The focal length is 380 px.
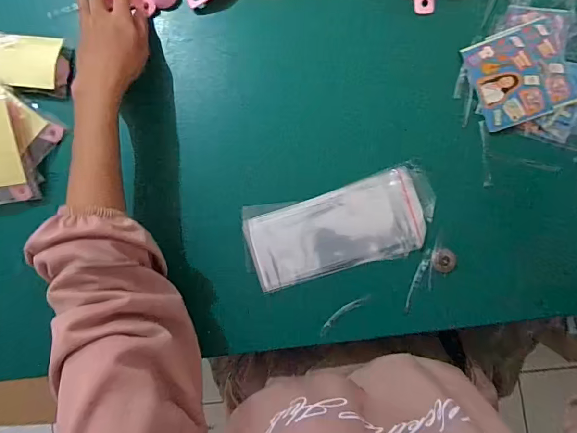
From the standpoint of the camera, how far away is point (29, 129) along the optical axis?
1.374 ft

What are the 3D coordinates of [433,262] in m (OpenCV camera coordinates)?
(0.148, 0.047, 0.385)

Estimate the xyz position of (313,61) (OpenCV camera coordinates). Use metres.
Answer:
(0.028, -0.177, 0.434)

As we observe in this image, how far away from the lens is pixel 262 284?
39.3cm

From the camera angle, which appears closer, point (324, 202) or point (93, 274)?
point (93, 274)

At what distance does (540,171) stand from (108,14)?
1.543 ft

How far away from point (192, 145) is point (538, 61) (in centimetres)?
37.1

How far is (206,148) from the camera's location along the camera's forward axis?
1.417ft

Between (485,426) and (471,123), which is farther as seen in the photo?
(471,123)

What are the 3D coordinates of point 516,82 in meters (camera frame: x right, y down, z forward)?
(0.230, -0.135, 0.382)

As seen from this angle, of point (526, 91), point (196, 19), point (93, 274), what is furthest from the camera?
point (196, 19)

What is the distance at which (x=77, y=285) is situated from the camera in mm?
304

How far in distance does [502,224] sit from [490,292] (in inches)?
2.74

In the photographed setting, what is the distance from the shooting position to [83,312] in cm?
28.9

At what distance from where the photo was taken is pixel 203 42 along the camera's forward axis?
0.42m

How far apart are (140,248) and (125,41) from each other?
0.21m

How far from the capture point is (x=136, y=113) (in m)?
0.44

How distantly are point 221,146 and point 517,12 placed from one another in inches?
13.59

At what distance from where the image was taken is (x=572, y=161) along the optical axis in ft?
1.25

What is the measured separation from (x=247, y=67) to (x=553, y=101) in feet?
1.05

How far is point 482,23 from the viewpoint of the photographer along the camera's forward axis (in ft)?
1.30

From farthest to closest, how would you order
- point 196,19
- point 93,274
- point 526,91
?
point 196,19
point 526,91
point 93,274

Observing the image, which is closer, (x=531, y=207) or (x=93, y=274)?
(x=93, y=274)
